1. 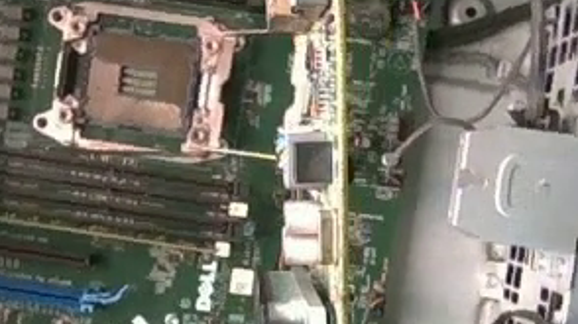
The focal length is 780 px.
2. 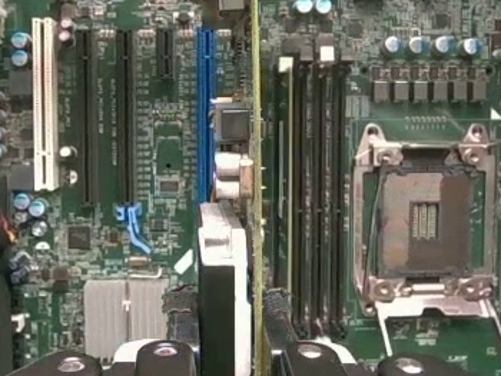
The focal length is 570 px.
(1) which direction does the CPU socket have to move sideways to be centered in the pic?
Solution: left
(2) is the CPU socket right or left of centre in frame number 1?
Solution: left
